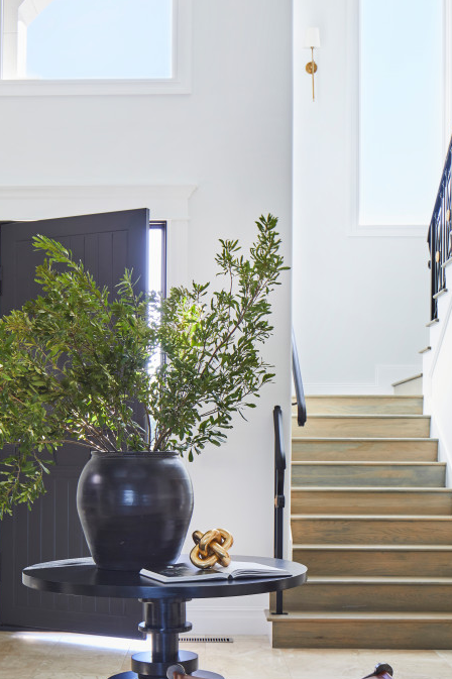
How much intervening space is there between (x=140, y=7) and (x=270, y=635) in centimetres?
367

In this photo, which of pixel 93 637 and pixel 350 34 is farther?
pixel 350 34

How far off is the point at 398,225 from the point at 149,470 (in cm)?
579

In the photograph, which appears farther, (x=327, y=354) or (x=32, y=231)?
(x=327, y=354)

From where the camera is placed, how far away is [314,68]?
8054 millimetres

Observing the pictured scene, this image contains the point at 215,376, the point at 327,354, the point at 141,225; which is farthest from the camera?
the point at 327,354

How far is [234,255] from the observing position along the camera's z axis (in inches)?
201

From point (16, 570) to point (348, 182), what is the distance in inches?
187

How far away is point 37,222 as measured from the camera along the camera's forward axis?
5.06 m

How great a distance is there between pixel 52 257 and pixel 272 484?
267cm

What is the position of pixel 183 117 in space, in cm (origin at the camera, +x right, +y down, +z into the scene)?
(-25, -126, 520)

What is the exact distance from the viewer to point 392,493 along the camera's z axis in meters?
5.69

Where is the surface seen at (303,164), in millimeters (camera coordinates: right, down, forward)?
(685, -1552, 8166)

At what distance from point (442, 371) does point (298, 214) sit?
2383 millimetres

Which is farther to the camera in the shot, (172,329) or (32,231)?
(32,231)

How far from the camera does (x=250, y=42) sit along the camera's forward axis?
522 centimetres

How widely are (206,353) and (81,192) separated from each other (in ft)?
8.24

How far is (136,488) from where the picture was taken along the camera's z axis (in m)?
2.69

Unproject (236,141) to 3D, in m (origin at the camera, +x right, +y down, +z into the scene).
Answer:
(0.06, -1.12, 5.18)

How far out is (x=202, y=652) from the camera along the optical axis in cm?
457

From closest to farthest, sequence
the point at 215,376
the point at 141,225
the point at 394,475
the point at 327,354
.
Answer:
the point at 215,376 < the point at 141,225 < the point at 394,475 < the point at 327,354

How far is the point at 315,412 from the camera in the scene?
7035mm

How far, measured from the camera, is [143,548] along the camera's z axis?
106 inches
